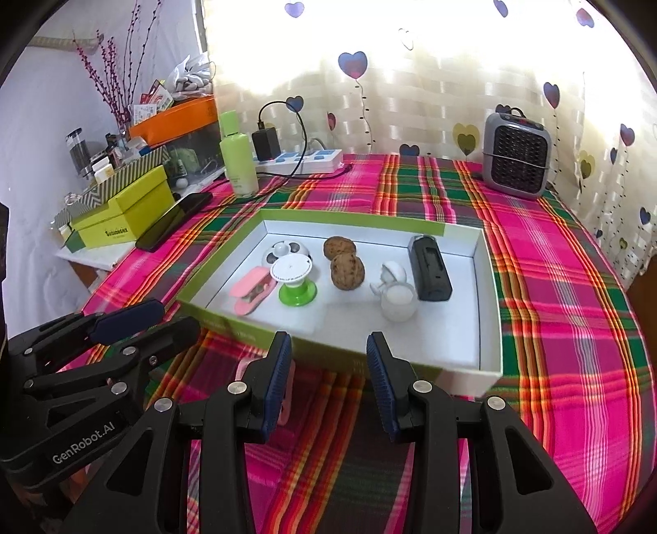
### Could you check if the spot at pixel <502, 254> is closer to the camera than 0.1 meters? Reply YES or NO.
NO

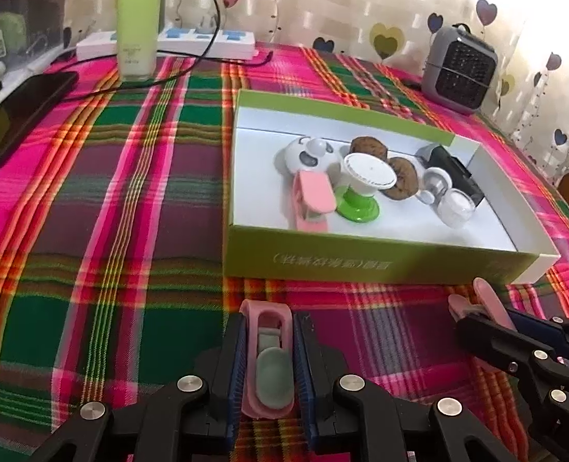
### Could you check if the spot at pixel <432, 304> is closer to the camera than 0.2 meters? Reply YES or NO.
YES

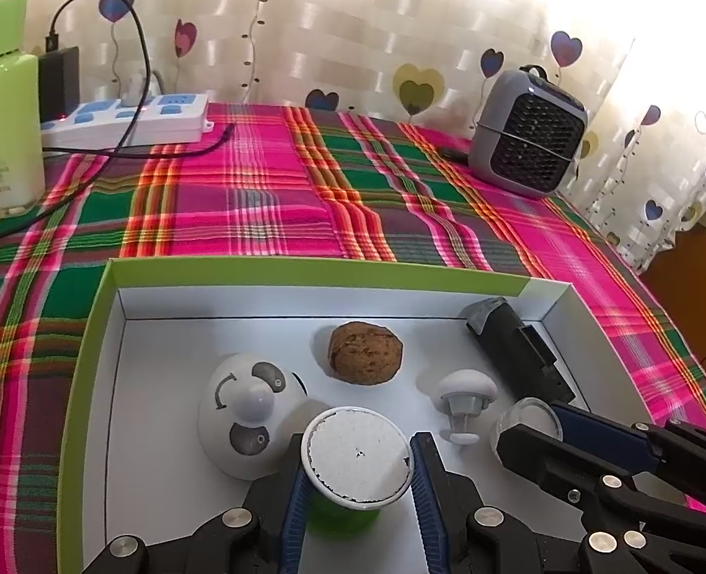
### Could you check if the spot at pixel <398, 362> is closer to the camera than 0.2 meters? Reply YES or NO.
YES

